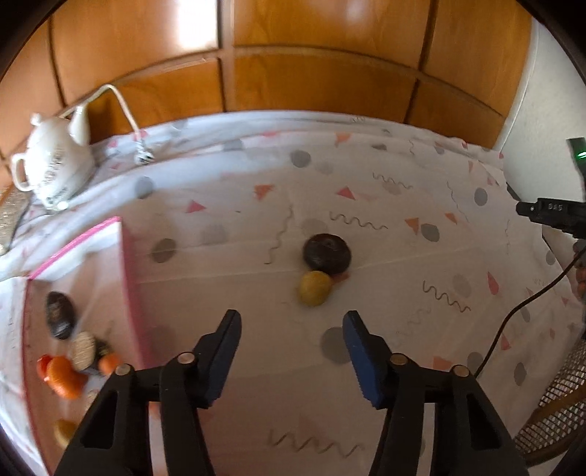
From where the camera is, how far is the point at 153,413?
9.5 cm

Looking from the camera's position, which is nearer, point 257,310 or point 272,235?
point 257,310

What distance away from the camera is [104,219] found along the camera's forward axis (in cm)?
22.3

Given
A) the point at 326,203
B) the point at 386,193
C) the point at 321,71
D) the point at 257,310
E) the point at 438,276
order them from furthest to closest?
the point at 321,71 → the point at 386,193 → the point at 326,203 → the point at 438,276 → the point at 257,310

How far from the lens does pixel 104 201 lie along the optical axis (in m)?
0.225

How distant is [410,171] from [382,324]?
0.828 ft

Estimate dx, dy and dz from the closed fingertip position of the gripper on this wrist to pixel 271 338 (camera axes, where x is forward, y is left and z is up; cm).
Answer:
(3.3, 1.5, -2.9)

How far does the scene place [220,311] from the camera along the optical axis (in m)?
0.173

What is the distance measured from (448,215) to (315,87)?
324 millimetres

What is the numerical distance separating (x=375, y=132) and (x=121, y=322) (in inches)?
19.17

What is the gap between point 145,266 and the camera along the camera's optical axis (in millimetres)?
189

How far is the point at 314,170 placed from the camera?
11.60 inches

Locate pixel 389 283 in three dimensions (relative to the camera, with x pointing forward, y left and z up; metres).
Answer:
(0.201, -0.094, -0.027)

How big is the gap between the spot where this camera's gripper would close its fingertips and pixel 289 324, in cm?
4.6

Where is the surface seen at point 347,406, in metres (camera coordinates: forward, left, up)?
(0.134, -0.041, -0.110)

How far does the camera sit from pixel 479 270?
0.706 ft

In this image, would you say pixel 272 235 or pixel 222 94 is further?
pixel 222 94

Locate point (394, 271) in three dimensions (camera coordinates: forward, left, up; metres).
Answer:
(0.209, -0.104, -0.016)

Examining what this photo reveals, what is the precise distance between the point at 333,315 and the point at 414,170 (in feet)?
0.886

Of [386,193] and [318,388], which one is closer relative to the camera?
[318,388]

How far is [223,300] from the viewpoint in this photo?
0.587 feet

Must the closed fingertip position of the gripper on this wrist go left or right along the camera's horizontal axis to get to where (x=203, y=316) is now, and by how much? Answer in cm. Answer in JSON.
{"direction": "left", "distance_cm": 7.1}

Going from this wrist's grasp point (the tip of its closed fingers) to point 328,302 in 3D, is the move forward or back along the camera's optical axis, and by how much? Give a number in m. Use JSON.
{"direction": "forward", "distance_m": 0.055}

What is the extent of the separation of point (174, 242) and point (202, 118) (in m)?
0.273

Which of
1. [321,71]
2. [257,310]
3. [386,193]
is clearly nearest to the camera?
[257,310]

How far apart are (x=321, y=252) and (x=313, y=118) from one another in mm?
312

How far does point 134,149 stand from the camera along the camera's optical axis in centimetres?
32.6
